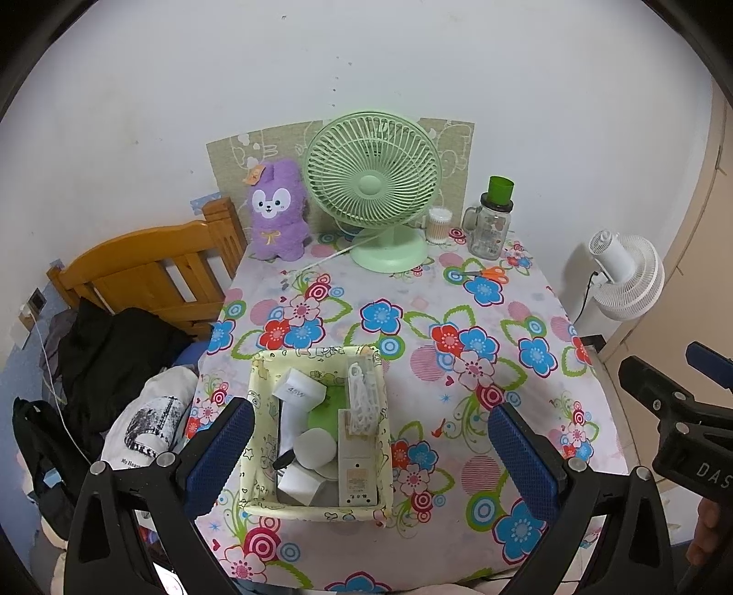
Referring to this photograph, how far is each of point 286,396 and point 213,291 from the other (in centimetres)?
57.9

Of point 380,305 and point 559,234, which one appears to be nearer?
point 380,305

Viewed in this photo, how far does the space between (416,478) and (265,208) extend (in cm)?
56.5

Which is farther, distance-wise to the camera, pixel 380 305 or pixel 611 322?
pixel 611 322

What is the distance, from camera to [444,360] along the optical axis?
435 millimetres

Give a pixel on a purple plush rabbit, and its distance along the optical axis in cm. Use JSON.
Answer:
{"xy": [277, 211], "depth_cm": 53.8}

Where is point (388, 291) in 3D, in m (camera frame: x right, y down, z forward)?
(0.036, -0.055, 0.539)

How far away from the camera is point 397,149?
341 mm

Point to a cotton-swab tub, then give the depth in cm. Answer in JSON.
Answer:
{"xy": [440, 224], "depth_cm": 60.0}

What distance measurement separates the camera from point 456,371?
0.42 m

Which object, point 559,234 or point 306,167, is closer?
point 306,167

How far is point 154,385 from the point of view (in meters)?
0.57

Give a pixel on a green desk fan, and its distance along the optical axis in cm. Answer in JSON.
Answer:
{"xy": [374, 183], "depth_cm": 38.4}

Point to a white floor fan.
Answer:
(628, 275)

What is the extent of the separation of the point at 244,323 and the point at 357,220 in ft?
0.93

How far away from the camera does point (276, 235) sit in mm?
563

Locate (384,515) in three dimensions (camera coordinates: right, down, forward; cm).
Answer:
(1.4, 18.1, 21.5)

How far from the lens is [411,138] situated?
1.109ft

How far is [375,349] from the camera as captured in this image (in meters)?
0.34

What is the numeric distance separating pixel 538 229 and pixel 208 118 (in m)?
0.92

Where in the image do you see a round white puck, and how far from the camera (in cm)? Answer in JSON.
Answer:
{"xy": [315, 447], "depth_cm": 31.0}

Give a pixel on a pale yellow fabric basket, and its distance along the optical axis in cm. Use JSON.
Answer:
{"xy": [385, 451], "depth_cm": 25.7}

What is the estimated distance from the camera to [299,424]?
1.197 ft
